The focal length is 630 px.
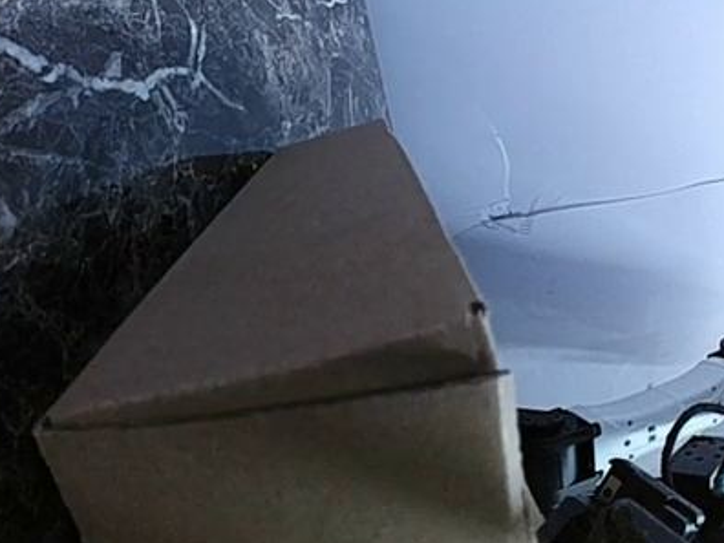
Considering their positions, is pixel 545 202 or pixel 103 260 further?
pixel 545 202

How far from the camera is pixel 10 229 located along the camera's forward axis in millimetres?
142

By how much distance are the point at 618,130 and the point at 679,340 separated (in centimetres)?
27.7

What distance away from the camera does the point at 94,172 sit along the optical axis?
6.99 inches

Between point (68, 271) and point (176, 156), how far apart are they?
3.06 inches

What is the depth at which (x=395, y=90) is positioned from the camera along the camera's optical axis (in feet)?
2.260

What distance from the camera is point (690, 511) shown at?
0.278 meters

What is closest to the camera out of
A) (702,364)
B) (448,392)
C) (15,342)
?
(448,392)

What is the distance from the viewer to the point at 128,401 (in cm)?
7.4

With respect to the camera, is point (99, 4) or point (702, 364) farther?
point (702, 364)

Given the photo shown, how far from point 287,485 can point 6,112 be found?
126 millimetres

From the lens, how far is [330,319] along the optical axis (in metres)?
0.087

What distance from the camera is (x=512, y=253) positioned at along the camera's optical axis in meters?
0.727

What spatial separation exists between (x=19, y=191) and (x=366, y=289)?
0.346 ft

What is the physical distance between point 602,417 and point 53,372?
48.6cm

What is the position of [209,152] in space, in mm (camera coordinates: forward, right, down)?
(251, -63, -49)

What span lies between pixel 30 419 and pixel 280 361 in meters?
0.101

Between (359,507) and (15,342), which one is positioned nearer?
(359,507)

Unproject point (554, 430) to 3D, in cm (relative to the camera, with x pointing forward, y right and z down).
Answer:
(50.5, 16.3, 13.6)

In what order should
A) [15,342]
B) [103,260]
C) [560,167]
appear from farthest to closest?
1. [560,167]
2. [103,260]
3. [15,342]

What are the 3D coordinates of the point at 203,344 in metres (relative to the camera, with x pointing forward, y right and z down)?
(0.087, -0.022, 0.011)

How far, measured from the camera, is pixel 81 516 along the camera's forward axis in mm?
77

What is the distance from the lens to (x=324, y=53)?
0.431 m
